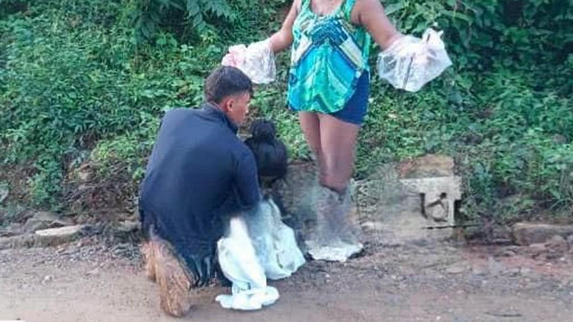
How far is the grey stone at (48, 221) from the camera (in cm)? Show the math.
Endpoints: (23, 227), (70, 218)
Physical size ≈ 29.3 cm
Size in the image = sqrt((70 - 23)^2 + (227 - 218)^2) = 48 px
Focal length ≈ 980 px
Distance = focal length * physical size / size in the image = 980 * 29.3 / 48 = 598.2 cm
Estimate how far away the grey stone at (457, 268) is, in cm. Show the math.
Endpoints: (445, 269), (466, 269)
Physical size ≈ 11.4 cm
Size in the image = 466 - 445 = 21 px
Distance = focal length * physical size / size in the image = 980 * 11.4 / 21 = 532.0 cm
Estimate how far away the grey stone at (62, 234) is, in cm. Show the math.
Endpoints: (34, 239), (82, 232)
Physical size ≈ 28.6 cm
Size in the image = sqrt((82 - 34)^2 + (239 - 232)^2) = 49 px
Distance = focal length * physical size / size in the image = 980 * 28.6 / 49 = 572.0 cm
